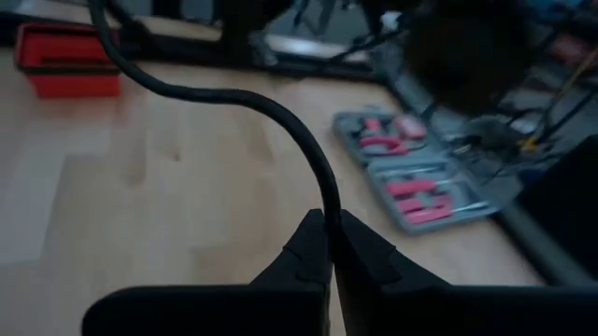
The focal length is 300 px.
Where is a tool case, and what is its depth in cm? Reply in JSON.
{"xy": [431, 196], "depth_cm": 48.0}
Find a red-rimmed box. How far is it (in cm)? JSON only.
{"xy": [73, 77], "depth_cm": 40.3}
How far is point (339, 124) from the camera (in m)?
0.54
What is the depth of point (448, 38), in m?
0.16
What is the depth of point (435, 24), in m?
0.16
